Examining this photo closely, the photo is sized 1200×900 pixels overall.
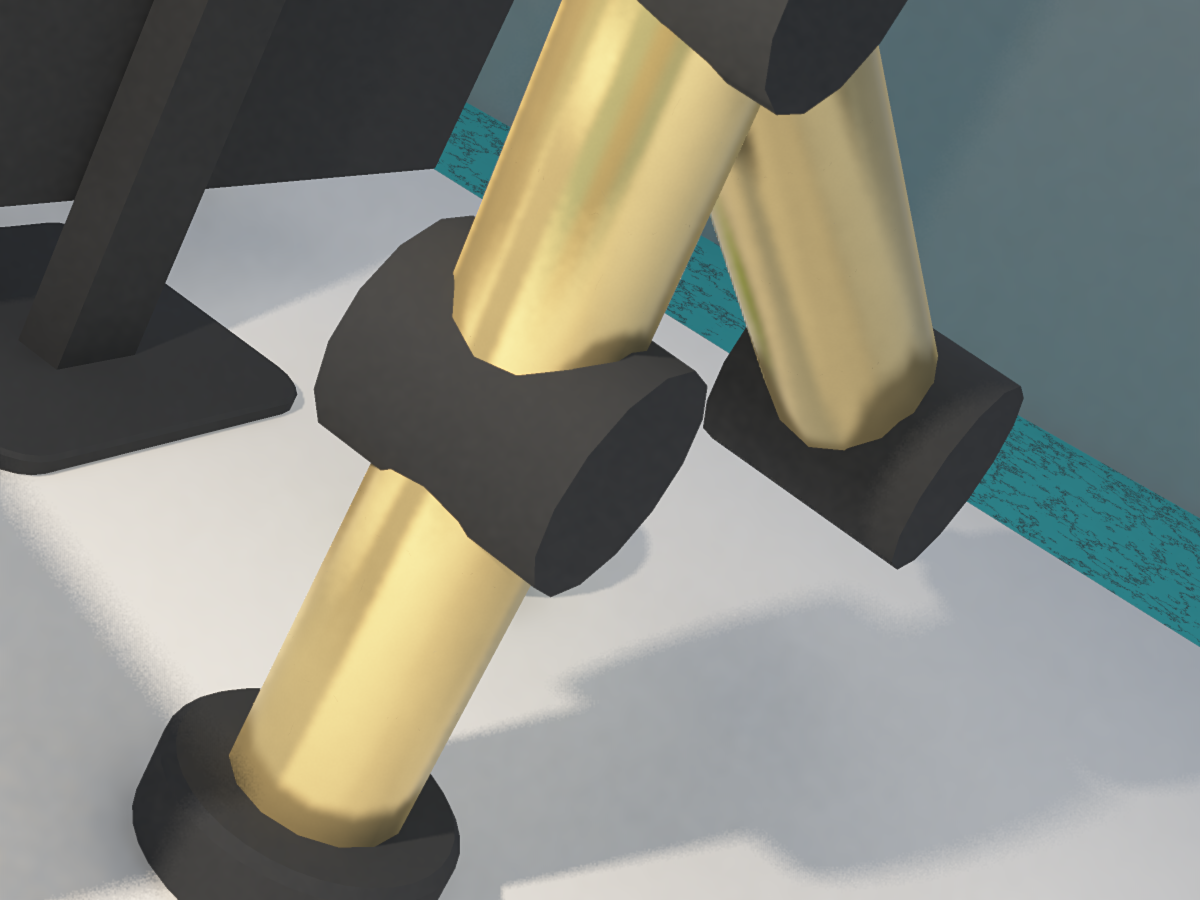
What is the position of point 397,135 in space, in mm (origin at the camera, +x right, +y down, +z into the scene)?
(-110, -171, 1160)

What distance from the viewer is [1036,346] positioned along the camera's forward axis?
3.96 metres

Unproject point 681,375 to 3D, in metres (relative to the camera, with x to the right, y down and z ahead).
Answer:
(0.025, -0.023, 0.650)

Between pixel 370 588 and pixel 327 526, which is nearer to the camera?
pixel 370 588

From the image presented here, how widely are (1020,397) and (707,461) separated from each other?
0.45 metres

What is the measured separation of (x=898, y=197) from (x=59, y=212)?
1.933ft

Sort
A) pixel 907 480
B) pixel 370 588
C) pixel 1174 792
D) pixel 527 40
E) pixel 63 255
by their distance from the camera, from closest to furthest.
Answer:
pixel 370 588, pixel 907 480, pixel 63 255, pixel 1174 792, pixel 527 40

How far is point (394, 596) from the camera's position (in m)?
0.68

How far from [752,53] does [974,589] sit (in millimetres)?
763

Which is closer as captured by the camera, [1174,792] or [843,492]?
[843,492]

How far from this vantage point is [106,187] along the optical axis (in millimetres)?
936

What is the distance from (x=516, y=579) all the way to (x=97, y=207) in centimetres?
35.6

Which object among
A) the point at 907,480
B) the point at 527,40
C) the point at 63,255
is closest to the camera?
the point at 907,480

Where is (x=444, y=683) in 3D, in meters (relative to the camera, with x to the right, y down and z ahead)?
(-0.050, 0.076, 0.693)

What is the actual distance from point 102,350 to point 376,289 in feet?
1.22

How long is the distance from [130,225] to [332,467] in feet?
0.52

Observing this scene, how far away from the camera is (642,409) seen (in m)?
0.64

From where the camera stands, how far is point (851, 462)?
797 millimetres

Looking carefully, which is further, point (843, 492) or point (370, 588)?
point (843, 492)

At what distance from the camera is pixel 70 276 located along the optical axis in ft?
3.13

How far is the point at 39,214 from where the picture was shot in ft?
3.70

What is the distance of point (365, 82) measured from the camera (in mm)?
1098

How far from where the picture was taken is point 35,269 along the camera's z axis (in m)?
1.04
